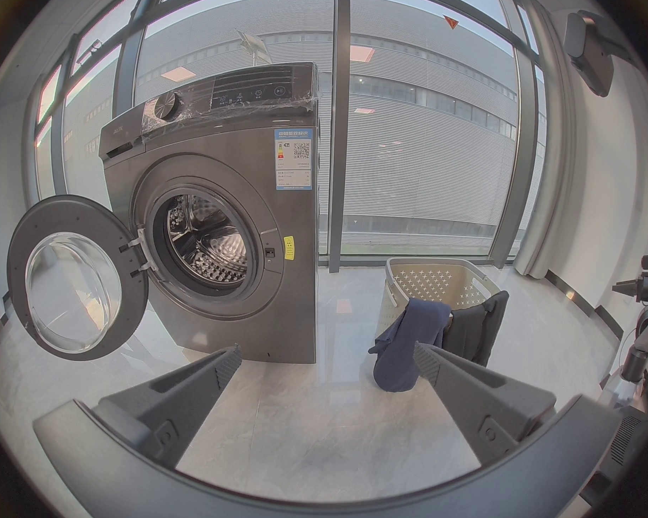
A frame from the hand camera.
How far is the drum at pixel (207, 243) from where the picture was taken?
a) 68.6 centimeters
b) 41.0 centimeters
a
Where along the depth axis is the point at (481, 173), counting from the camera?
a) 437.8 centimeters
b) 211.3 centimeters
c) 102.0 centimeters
c
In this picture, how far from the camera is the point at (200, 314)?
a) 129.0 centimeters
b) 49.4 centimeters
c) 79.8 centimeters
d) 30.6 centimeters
b
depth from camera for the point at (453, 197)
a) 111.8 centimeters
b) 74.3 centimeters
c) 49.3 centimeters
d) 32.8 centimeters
a
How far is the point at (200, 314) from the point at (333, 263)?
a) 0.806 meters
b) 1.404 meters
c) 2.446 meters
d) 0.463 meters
a
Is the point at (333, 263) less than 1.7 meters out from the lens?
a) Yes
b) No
a
